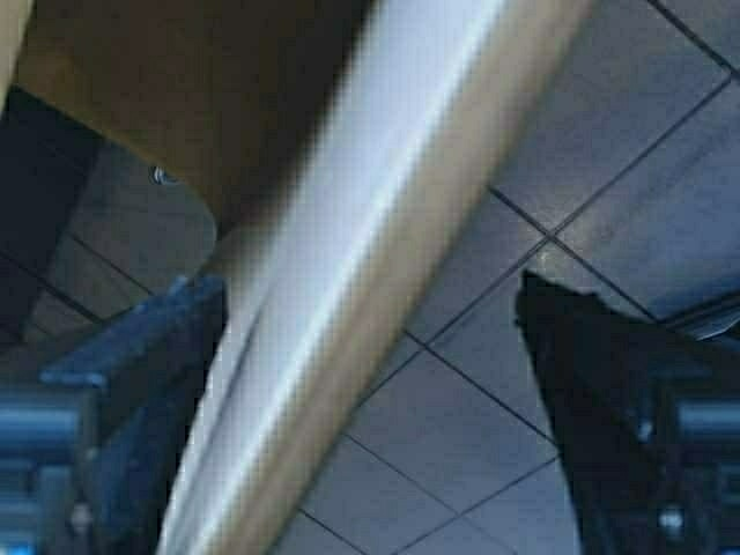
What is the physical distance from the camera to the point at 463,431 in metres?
1.194

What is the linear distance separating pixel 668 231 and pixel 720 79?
0.643 feet

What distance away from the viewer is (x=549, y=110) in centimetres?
84.3

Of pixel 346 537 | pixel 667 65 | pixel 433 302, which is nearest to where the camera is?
pixel 667 65

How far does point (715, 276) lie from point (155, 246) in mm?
768

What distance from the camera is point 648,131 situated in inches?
32.61

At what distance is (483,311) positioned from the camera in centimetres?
103.8

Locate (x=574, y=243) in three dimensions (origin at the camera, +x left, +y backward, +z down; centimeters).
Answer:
(-21.4, -93.7, -1.9)

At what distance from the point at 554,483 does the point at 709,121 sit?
0.671m

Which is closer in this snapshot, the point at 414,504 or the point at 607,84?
the point at 607,84

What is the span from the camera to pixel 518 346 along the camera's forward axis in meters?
1.065

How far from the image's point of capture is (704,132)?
813 mm

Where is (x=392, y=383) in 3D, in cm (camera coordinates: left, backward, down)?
(1.6, -116.5, 19.4)

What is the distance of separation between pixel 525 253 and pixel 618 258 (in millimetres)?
115

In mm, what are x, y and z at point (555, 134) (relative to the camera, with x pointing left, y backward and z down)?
(-175, -857, -142)

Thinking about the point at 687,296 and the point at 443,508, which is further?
the point at 443,508

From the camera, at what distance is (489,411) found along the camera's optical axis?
3.791ft

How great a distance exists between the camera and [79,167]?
1.036m

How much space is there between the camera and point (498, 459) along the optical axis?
1.215m

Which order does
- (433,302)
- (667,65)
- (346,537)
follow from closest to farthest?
(667,65)
(433,302)
(346,537)

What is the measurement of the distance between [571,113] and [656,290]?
268 mm

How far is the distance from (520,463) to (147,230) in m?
0.685

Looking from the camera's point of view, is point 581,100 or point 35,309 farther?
point 35,309
